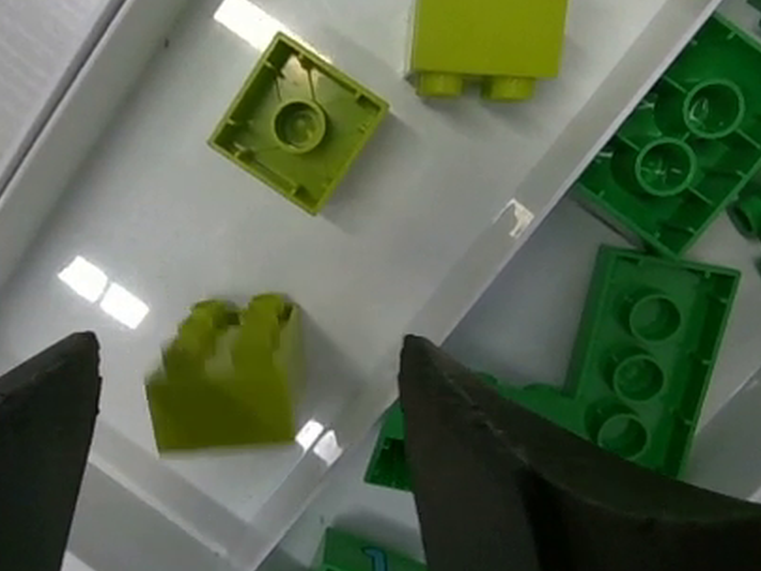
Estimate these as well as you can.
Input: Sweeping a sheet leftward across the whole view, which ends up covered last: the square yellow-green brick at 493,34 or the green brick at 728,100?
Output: the square yellow-green brick
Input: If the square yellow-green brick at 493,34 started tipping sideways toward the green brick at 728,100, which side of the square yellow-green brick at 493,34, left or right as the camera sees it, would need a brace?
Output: right
